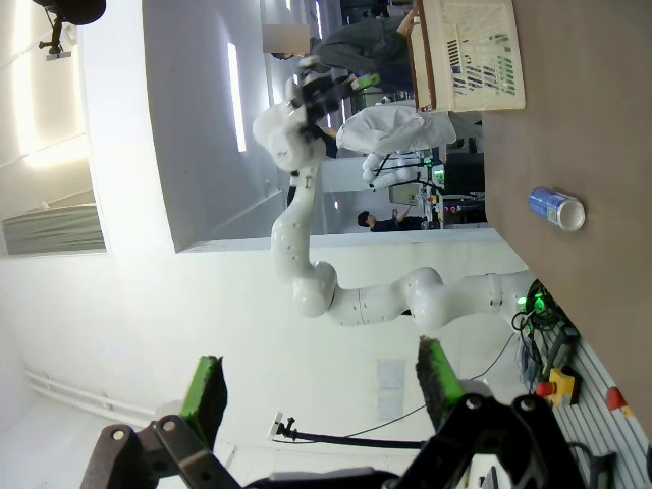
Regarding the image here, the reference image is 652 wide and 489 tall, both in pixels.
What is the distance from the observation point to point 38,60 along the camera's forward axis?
2.35 metres

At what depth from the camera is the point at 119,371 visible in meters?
2.78

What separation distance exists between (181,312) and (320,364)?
3.341ft

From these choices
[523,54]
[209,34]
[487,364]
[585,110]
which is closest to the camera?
[585,110]

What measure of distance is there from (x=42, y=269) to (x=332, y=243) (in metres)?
2.64

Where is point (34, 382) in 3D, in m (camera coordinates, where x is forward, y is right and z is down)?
(3.204, -3.529, 1.583)

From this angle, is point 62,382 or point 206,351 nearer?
point 206,351

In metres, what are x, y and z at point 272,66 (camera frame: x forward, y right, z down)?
(4.046, -0.656, -2.249)

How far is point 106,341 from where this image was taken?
267.8 centimetres

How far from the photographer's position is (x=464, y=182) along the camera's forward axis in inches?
122.41

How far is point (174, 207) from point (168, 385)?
150.0 centimetres

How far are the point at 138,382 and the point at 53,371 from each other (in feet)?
4.45

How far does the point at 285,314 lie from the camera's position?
2.25m

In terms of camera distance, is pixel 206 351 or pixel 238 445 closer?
pixel 206 351

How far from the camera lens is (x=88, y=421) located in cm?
298.8

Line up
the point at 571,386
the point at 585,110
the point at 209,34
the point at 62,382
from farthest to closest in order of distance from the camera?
the point at 62,382 → the point at 209,34 → the point at 571,386 → the point at 585,110

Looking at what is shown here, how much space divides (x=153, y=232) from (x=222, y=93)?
57.43 inches

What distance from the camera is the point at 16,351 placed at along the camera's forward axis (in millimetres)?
3074

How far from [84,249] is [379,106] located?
2.44 meters

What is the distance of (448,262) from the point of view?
1934mm

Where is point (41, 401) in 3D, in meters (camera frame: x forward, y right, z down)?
(3.176, -3.431, 1.811)

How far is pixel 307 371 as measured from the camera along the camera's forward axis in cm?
238.3
